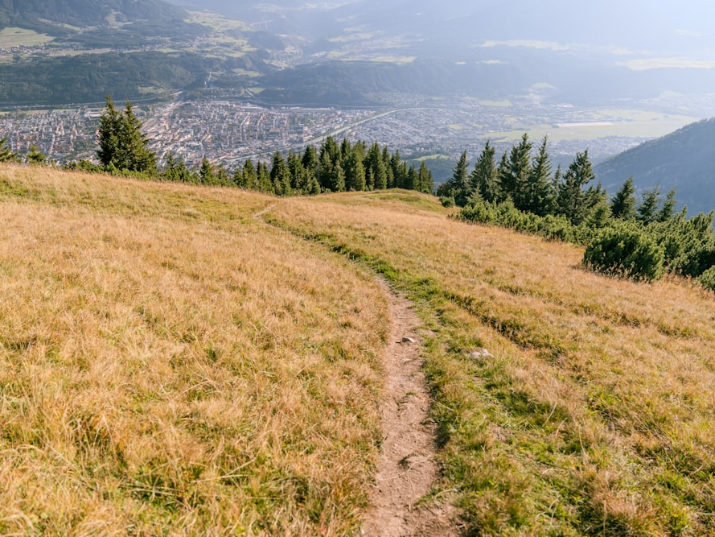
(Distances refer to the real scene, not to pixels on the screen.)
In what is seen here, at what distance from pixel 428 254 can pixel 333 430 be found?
1177 centimetres

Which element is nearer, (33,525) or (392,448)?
(33,525)

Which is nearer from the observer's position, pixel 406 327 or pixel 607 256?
pixel 406 327

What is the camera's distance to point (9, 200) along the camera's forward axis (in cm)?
1618

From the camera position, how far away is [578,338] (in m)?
8.02

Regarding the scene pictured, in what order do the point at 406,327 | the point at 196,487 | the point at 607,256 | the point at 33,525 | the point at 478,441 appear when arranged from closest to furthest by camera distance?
the point at 33,525, the point at 196,487, the point at 478,441, the point at 406,327, the point at 607,256

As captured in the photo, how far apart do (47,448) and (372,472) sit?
3.57 metres

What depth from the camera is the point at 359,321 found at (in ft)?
27.8

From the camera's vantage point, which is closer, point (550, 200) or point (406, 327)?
point (406, 327)

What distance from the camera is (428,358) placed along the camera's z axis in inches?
293

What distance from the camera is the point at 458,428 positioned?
17.2 feet

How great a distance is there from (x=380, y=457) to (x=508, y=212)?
3483 cm

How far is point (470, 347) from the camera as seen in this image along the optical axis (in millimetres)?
7828

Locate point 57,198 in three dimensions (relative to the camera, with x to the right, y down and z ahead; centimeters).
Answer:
(-1505, -352, 1759)

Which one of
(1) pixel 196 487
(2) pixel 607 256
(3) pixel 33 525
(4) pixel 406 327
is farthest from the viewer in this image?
(2) pixel 607 256

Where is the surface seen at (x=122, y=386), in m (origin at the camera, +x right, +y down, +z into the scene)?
(-3.10, 1.57, 4.60)

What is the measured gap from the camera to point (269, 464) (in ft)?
13.2

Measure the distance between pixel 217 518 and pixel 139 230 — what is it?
12.1 meters

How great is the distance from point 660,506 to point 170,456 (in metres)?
5.65

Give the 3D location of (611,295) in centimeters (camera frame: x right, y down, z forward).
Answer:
(893, 96, 1128)

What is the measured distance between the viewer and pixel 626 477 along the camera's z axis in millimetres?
4191

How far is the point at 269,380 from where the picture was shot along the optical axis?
5.51 meters

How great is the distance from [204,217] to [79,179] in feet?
27.9
